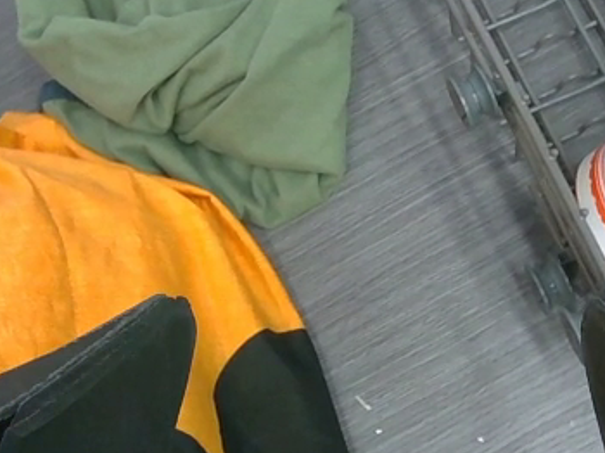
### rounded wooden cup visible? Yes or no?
no

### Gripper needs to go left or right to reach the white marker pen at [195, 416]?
not in this picture

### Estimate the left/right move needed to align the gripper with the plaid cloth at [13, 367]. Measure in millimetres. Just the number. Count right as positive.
plaid cloth not visible

